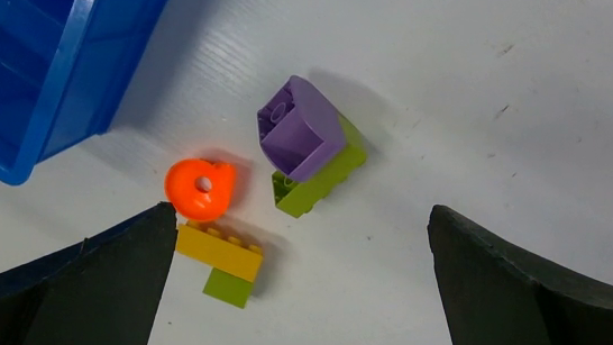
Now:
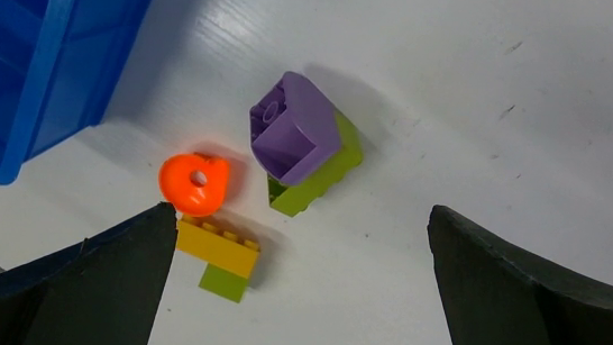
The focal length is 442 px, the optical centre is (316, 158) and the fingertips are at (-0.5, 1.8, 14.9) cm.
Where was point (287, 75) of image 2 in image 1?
[293, 79]
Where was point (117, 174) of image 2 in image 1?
[121, 183]
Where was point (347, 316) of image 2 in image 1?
[349, 323]
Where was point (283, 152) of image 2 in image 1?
[290, 151]
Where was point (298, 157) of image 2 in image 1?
[305, 155]
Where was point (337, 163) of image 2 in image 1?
[342, 161]
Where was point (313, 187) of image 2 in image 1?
[318, 186]
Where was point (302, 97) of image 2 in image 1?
[308, 98]
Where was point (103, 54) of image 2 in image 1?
[115, 61]
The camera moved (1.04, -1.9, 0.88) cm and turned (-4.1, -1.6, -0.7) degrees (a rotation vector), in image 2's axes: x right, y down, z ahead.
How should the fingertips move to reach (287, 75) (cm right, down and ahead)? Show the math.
In image 1: (293, 79)
Lens distortion: small
Corrected for the turn = (293, 79) rotated by (4.1, 1.6, 0.7) degrees = (306, 46)
Shift in y = 46 − 75 = -29 px
Pixels from centre = 46 − 158 = -112 px
Depth = (focal length × move down − pixels from centre × move ahead) / shift = (442 × (-1.9) − (-112) × 0.88) / (-29) = (-839.8 − (-98.56)) / (-29) = -741.24 / (-29) = 25.6 cm
Right of the camera = (x − centre x) × depth / focal length = (287 − 316) × 25.6 / 442 = -1.7 cm
Down from the camera = (y − centre y) × depth / focal length = (75 − 158) × 25.6 / 442 = -4.8 cm
Offset = (right, down, depth) − fingertips = (-1.7, -4.8, 25.6) − (-0.5, 1.8, 14.9) = (-1.2, -6.6, 10.7) cm
Would the fingertips close on that exact spot? no
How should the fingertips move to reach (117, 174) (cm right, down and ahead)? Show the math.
In image 1: (121, 183)
Lens distortion: small
Corrected for the turn = (121, 183) rotated by (4.1, 1.6, 0.7) degrees = (136, 149)
Shift in y = 149 − 174 = -25 px
Pixels from centre = 149 − 158 = -9 px
Depth = (focal length × move down − pixels from centre × move ahead) / shift = (442 × (-1.9) − (-9) × 0.88) / (-25) = (-839.8 − (-7.92)) / (-25) = -831.88 / (-25) = 33.3 cm
Right of the camera = (x − centre x) × depth / focal length = (117 − 316) × 33.3 / 442 = -15.0 cm
Down from the camera = (y − centre y) × depth / focal length = (174 − 158) × 33.3 / 442 = 1.2 cm
Offset = (right, down, depth) − fingertips = (-15.0, 1.2, 33.3) − (-0.5, 1.8, 14.9) = (-14.5, -0.6, 18.4) cm
Would the fingertips close on that exact spot? no
